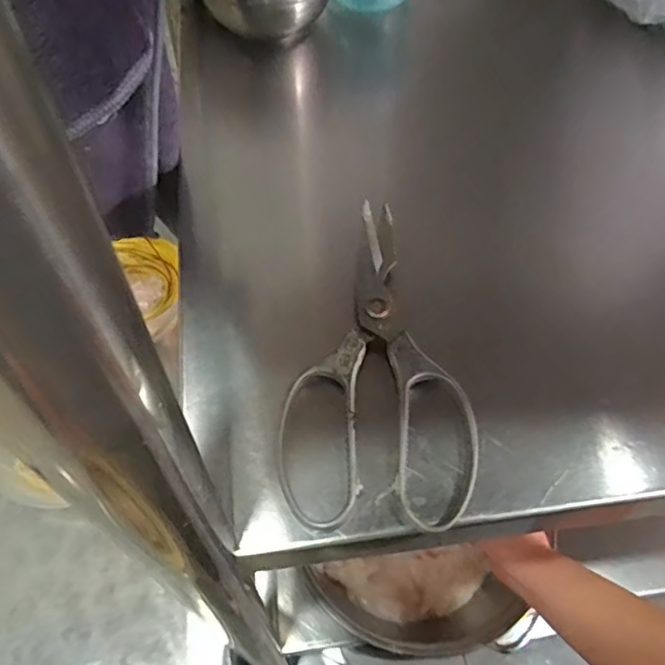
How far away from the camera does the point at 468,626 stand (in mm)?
648

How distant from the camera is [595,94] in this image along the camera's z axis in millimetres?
591

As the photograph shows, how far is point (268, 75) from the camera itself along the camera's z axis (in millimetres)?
526

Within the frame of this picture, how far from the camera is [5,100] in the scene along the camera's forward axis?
0.252ft

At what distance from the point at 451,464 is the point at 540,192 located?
0.553m

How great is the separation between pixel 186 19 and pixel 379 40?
176 millimetres

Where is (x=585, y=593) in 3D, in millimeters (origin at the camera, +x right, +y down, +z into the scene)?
(196, 202, 454)

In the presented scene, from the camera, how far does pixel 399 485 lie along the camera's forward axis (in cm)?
27.0

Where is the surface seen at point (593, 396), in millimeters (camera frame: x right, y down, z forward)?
(397, 98, 891)

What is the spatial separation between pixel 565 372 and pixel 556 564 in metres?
0.480

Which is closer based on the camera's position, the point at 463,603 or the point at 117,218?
the point at 117,218

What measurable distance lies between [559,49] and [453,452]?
1.582 ft

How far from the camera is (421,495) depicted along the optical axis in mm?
277

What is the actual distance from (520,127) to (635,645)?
0.538m

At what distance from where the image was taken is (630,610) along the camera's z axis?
44.0 cm

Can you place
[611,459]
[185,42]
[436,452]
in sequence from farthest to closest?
[611,459] → [185,42] → [436,452]

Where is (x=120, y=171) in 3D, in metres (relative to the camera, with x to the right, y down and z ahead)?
(-0.135, -0.102, 0.373)

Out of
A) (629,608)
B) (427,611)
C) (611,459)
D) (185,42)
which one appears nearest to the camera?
(629,608)

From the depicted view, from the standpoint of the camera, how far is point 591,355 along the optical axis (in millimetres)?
860

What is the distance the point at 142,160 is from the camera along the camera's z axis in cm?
37.5

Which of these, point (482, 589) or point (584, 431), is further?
point (584, 431)

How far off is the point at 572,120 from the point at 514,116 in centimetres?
7.0

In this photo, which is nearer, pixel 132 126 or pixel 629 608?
pixel 132 126
